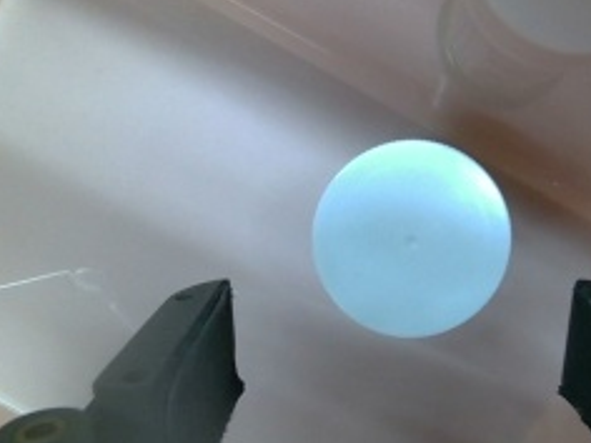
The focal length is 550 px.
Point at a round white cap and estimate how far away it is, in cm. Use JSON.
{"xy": [411, 239], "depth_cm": 10.9}
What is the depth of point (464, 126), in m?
0.157
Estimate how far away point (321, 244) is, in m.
0.111
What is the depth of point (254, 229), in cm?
16.6
